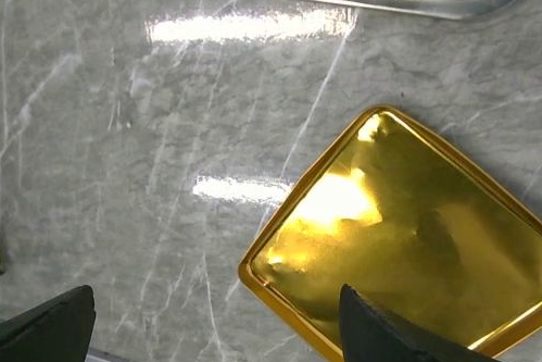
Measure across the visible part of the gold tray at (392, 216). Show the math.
Real span ≈ 18.1 cm
Edges: (302, 176), (504, 350)
Apparent span = √((504 - 302)² + (350 - 176)²) = 267 px
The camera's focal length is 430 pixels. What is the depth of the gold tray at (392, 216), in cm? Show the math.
Depth = focal length × real span / apparent span = 430 × 18.1 / 267 = 29.1 cm
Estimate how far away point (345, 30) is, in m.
0.268
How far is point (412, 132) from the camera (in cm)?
26.9
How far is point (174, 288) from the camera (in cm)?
40.8
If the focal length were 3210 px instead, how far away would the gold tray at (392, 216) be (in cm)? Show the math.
Depth = focal length × real span / apparent span = 3210 × 18.1 / 267 = 217.6 cm
